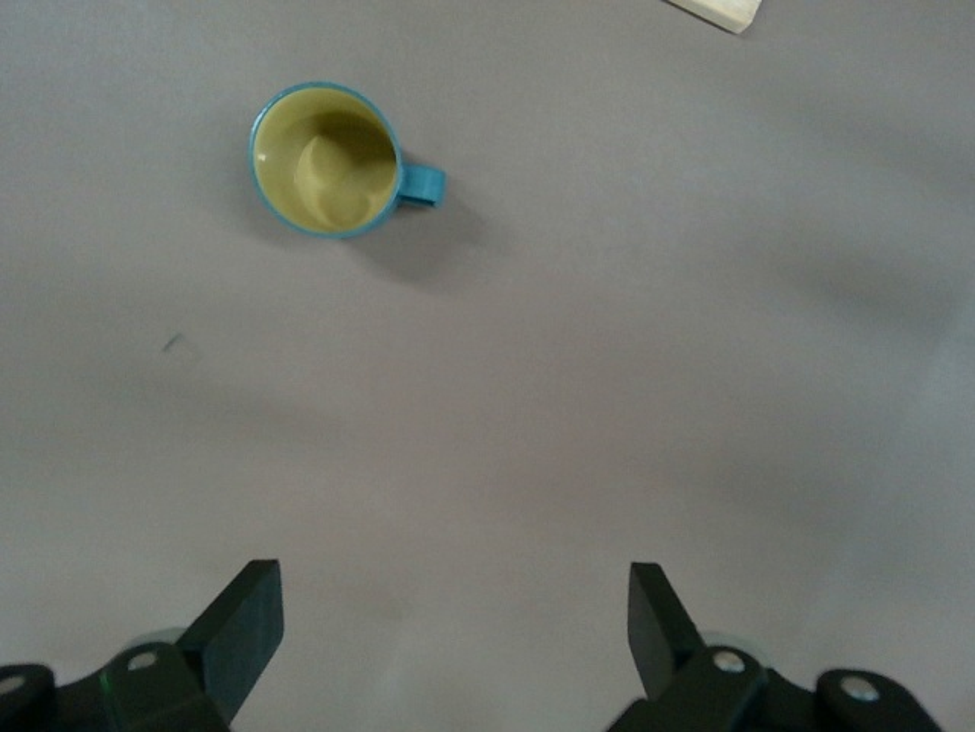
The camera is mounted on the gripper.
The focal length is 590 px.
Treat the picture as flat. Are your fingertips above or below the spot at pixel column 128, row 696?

Above

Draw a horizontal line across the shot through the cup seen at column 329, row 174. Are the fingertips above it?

No

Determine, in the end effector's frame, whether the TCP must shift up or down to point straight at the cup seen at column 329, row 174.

Up

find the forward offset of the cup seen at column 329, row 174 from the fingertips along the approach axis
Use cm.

~26.2 cm

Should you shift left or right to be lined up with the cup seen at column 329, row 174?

Left

